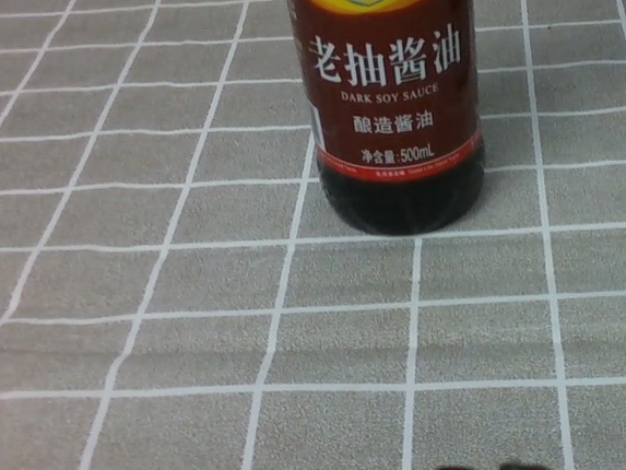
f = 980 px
Relative to the camera, the surface at (52, 286) sits at a depth of 0.377 metres.
The camera sees the surface at (102, 336) at a depth of 0.353 metres.
Along the camera's viewing axis, the surface at (541, 310) is 0.329 metres out.
